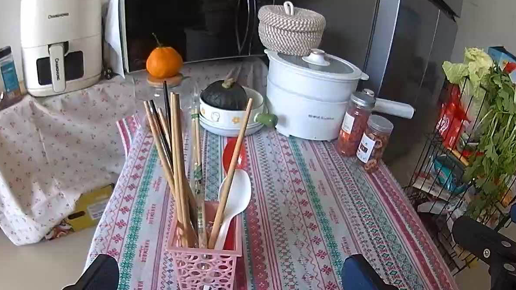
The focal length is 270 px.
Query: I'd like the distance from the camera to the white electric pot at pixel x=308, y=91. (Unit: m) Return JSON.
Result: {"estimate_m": 0.538}
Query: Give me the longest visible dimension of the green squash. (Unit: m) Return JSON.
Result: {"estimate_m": 0.103}
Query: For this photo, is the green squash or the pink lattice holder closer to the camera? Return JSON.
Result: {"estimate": "pink lattice holder"}
